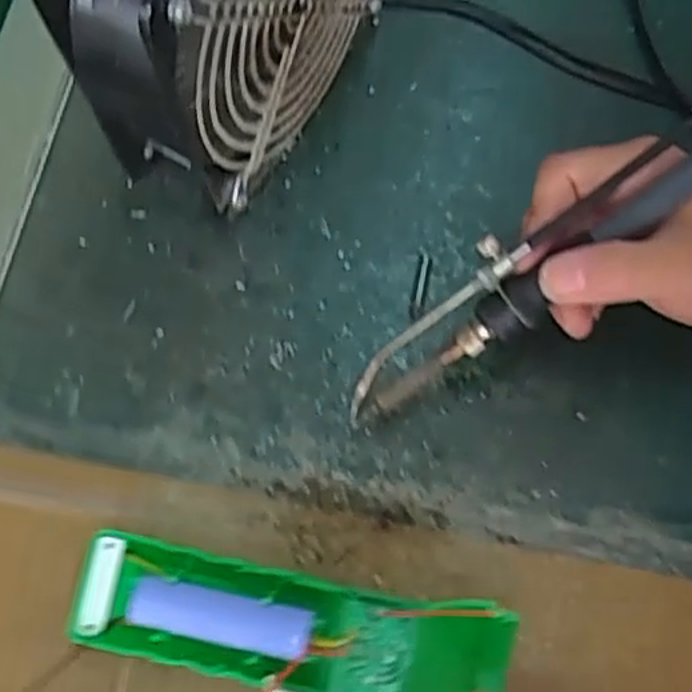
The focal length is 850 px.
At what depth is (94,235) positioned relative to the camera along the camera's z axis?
15.24 inches

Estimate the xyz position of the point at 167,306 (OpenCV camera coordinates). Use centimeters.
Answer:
(-7.8, -1.7, 37.8)

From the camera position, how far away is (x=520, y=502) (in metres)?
0.349

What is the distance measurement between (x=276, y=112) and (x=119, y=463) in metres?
0.161

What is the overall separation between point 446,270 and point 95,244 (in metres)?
0.156

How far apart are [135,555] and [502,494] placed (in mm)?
148

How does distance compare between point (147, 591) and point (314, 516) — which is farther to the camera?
point (314, 516)

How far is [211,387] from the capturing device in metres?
0.369

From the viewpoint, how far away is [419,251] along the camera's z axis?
1.263 feet

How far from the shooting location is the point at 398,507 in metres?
0.349

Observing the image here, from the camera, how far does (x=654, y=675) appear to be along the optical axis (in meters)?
0.316

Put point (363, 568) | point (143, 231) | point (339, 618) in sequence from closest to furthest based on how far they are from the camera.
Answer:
1. point (339, 618)
2. point (363, 568)
3. point (143, 231)

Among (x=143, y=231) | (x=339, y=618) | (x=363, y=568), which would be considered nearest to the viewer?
(x=339, y=618)

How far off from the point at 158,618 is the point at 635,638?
0.596 feet

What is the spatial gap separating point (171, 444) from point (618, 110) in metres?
0.255

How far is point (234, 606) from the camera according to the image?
12.23 inches

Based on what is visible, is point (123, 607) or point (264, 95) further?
point (264, 95)

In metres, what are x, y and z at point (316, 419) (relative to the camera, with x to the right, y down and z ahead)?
(-0.012, 0.031, 0.363)

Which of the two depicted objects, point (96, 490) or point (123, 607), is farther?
point (96, 490)

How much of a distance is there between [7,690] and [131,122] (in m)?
0.222

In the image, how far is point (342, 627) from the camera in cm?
30.5

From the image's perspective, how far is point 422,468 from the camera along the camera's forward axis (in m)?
0.356

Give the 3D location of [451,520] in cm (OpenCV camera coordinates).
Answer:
(4.3, 7.2, 34.5)
